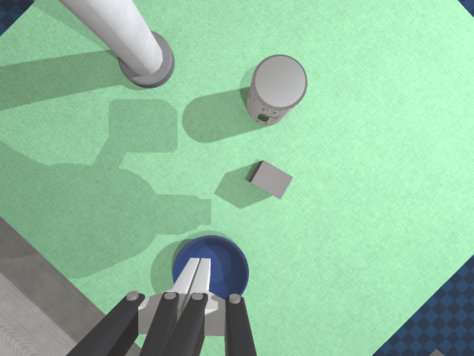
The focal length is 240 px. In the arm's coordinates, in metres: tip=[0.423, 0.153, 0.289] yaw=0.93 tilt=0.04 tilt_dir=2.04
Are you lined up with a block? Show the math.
Block: at (270, 178)
Where the gripper would land: (220, 202)
Gap right in the image ≈ 0.077 m
Gap up in the image ≈ 0.047 m
Image right, in the arm's axes = (cos(yaw), sin(yaw)) = (cos(0.93), sin(0.93)) = (0.598, 0.802)
Image up, in the arm's axes = (-sin(yaw), cos(yaw)) = (-0.802, 0.598)
Move = gap right · image right + gap up · image up = 0.077 · (0.598, 0.802) + 0.047 · (-0.802, 0.598) = (0.008, 0.090) m
Target = tip + move = (0.423, 0.153) + (0.008, 0.090) = (0.431, 0.243) m
Distance to move = √(0.008² + 0.090²) = 0.090 m
Lined up (within 0.02 m)? 0.090 ≥ 0.02, so no
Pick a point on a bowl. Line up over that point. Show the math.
Bowl: at (222, 264)
Where the gripper would land: (220, 202)
Gap right in the image ≈ 0.007 m
Gap up in the image ≈ -0.107 m
Image right, in the arm's axes = (cos(yaw), sin(yaw)) = (cos(0.93), sin(0.93)) = (0.598, 0.802)
Image up, in the arm's axes = (-sin(yaw), cos(yaw)) = (-0.802, 0.598)
Move = gap right · image right + gap up · image up = 0.007 · (0.598, 0.802) + (-0.107) · (-0.802, 0.598) = (0.090, -0.058) m
Target = tip + move = (0.423, 0.153) + (0.090, -0.058) = (0.513, 0.095) m
Distance to move = √(0.090² + (-0.058)²) = 0.107 m
Lined up before the move (within 0.02 m)? 0.107 ≥ 0.02, so no
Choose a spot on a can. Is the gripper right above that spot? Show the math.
Can: at (276, 89)
Where the gripper would land: (220, 202)
Gap right in the image ≈ 0.072 m
Gap up in the image ≈ 0.166 m
Image right, in the arm's axes = (cos(yaw), sin(yaw)) = (cos(0.93), sin(0.93)) = (0.598, 0.802)
Image up, in the arm's axes = (-sin(yaw), cos(yaw)) = (-0.802, 0.598)
Move = gap right · image right + gap up · image up = 0.072 · (0.598, 0.802) + 0.166 · (-0.802, 0.598) = (-0.090, 0.157) m
Target = tip + move = (0.423, 0.153) + (-0.090, 0.157) = (0.333, 0.310) m
Distance to move = √((-0.090)² + 0.157²) = 0.181 m
Lined up (within 0.02 m)? 0.181 ≥ 0.02, so no
